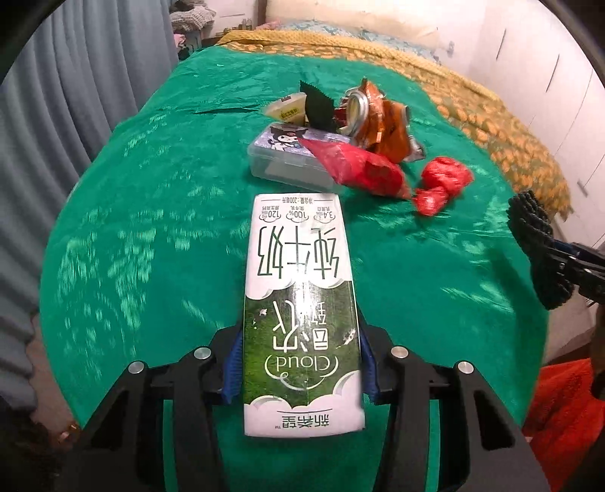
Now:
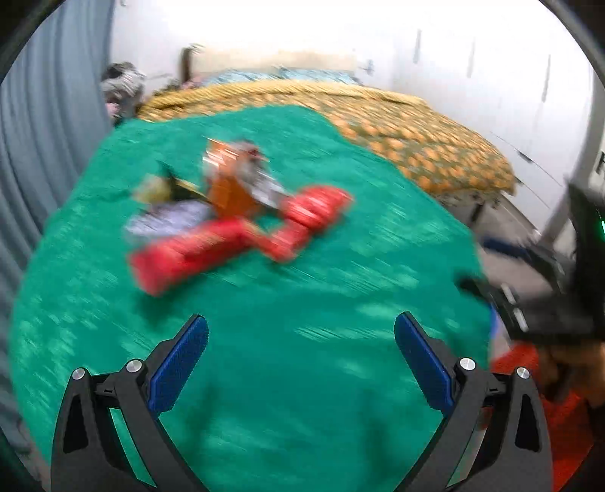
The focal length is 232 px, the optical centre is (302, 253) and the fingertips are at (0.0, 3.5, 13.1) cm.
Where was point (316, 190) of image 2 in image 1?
[450, 162]
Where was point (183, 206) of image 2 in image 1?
[319, 134]
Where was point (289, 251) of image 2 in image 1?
[434, 209]
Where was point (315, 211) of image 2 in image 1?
[453, 181]
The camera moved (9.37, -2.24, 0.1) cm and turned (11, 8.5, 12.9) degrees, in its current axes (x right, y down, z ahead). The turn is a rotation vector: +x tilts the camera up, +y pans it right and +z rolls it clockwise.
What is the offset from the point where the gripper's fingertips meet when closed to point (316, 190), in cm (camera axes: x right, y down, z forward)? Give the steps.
Same point in image 1: (450, 162)
Lens distortion: too large to triangulate
Estimated depth ≈ 24.5 cm
Right of the camera ≈ 1.6 cm
Down from the camera ≈ -6.9 cm
From the fingertips = (right, down, depth) - fingertips = (1.6, -6.9, 24.5) - (0.0, 3.5, 13.1) = (1.6, -10.4, 11.4) cm
Between the fingers? no
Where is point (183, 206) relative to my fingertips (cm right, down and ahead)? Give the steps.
Same point in image 1: (319, 134)
Lens distortion: too large to triangulate
Estimated depth ≈ 21.1 cm
Right of the camera ≈ -12.1 cm
Down from the camera ≈ -4.8 cm
From the fingertips = (right, down, depth) - fingertips = (-12.1, -4.8, 21.1) - (0.0, 3.5, 13.1) = (-12.1, -8.3, 8.0) cm
Between the fingers? no
